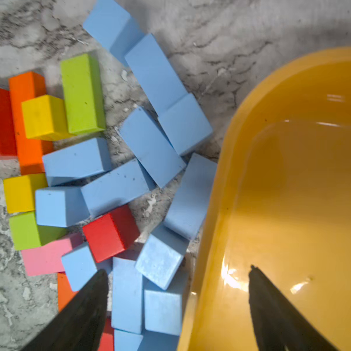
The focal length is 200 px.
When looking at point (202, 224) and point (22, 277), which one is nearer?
point (202, 224)

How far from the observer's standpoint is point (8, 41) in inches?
8.25

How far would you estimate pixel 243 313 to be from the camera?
0.161 meters

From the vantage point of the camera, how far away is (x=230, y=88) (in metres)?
0.157

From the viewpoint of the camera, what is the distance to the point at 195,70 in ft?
0.536

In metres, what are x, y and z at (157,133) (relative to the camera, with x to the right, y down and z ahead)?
(-0.014, -0.032, 0.161)

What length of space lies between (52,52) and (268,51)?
204 mm

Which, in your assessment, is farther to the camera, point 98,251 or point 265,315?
point 98,251

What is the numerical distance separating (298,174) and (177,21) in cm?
15.2

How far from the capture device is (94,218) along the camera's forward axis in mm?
180

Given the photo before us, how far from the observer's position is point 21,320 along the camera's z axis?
22.6 cm

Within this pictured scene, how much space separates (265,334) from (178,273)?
99 mm

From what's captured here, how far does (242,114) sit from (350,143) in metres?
0.097

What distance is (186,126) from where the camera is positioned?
0.141m

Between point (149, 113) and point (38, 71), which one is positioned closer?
point (149, 113)

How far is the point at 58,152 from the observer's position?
18.3 centimetres

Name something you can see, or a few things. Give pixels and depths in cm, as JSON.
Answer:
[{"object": "blue cube", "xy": [160, 259], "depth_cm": 14.9}]

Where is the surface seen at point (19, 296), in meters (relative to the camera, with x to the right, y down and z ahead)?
(-0.172, 0.125, 0.225)
